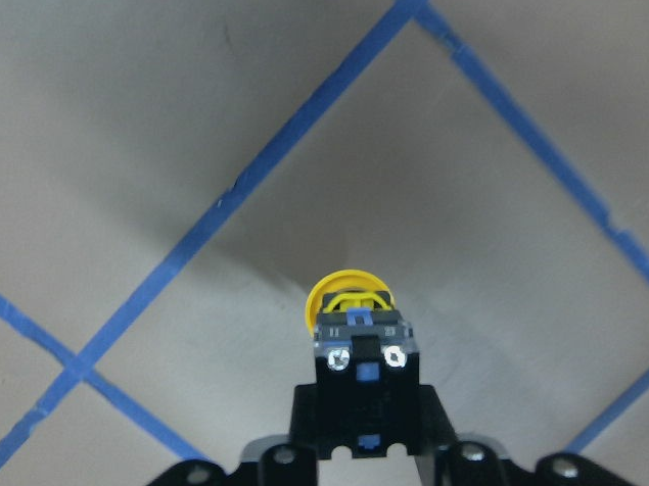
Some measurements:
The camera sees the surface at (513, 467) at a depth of 11.4 centimeters.
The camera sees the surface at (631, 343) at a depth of 25.1 centimeters.
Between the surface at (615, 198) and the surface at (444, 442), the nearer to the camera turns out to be the surface at (444, 442).
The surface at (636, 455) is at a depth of 26.2 centimeters.
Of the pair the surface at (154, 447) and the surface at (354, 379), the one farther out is the surface at (154, 447).
